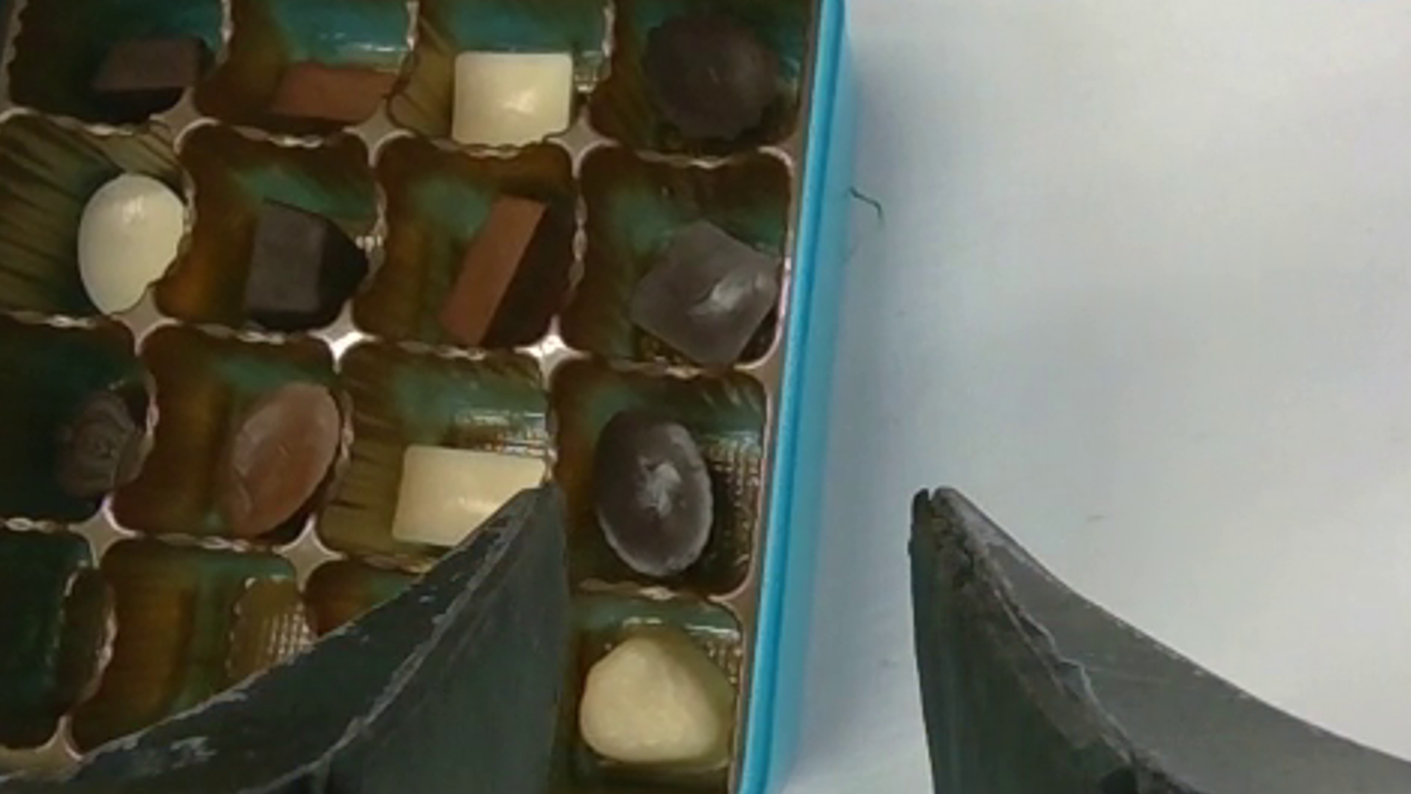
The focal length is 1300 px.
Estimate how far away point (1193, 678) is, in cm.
9.0
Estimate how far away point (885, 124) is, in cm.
30.1
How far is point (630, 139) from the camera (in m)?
0.27
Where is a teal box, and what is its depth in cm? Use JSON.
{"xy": [52, 609], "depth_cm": 25.9}
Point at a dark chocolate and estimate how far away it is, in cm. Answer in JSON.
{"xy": [654, 474], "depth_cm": 26.2}
